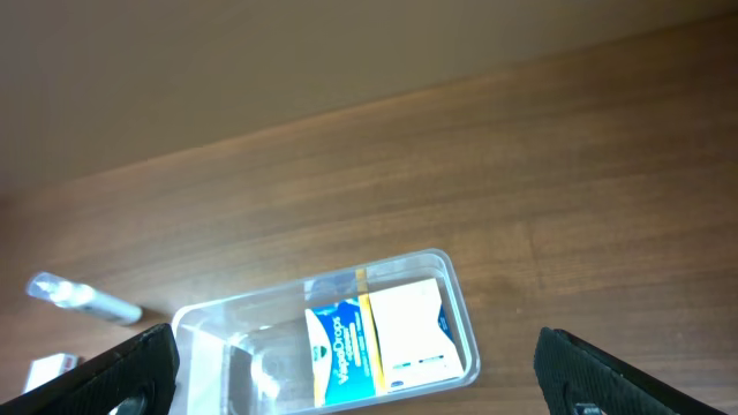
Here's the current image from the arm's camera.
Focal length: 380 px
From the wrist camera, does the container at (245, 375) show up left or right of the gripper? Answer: left
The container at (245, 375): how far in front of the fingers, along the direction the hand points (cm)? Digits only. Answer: 26.4
